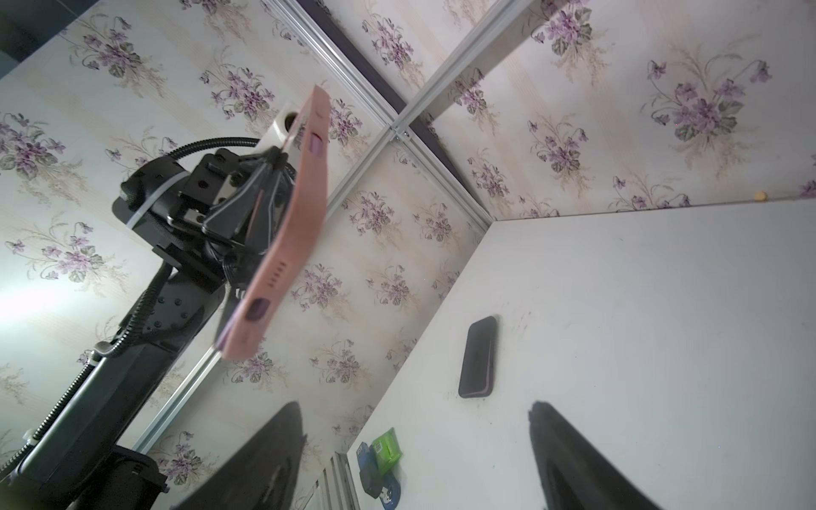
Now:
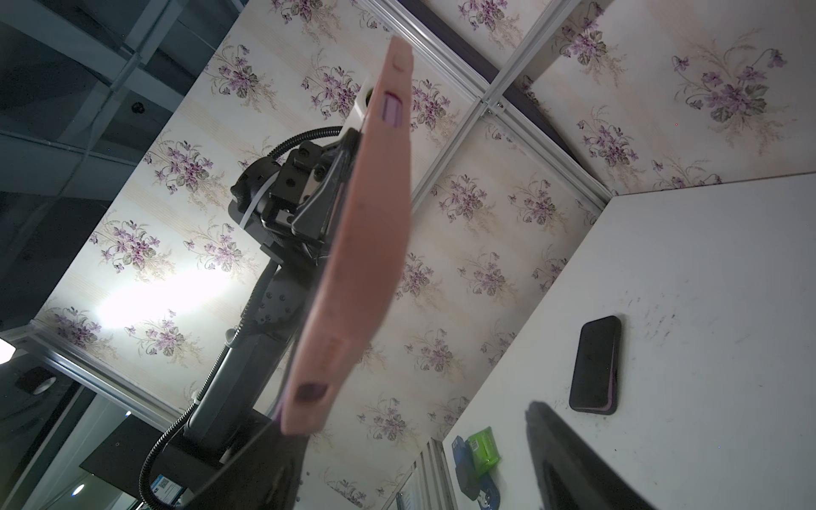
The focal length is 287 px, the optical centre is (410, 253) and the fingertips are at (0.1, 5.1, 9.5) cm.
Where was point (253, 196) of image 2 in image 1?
[148, 195]
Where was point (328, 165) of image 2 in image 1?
[247, 174]
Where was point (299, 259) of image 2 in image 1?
[197, 263]
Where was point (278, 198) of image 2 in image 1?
[189, 198]
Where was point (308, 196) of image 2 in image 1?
[224, 199]
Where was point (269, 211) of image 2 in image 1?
[178, 209]
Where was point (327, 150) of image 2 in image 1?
[245, 159]
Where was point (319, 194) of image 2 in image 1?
[238, 197]
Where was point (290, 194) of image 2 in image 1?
[202, 195]
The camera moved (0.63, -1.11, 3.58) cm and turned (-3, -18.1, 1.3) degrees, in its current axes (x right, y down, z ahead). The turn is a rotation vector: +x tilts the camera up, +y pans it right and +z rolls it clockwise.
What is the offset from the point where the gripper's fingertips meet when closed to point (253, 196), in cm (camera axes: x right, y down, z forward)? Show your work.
In image 1: (148, 195)
Lens distortion: small
With the camera's turn undone = (148, 195) rotated by (3, 18.1, -1.3) degrees = (278, 196)
Disparity in x = 278 − 253 = 25 px
Pixels from centre = 278 − 410 = -132 px
Depth = (focal length × move right − pixels from centre × move ahead) / disparity = (287 × 0.63 − (-132) × 3.58) / 25 = (180.81 − (-472.56)) / 25 = 653.37 / 25 = 26.1 cm
Right of the camera ≈ -14.3 cm
Down from the camera ≈ -4.9 cm
From the fingertips = (right, down, depth) − fingertips = (-14.3, -4.9, 26.1) − (0.1, 5.1, 9.5) = (-14.4, -10.0, 16.6) cm
Is that point where the fingertips would close? no
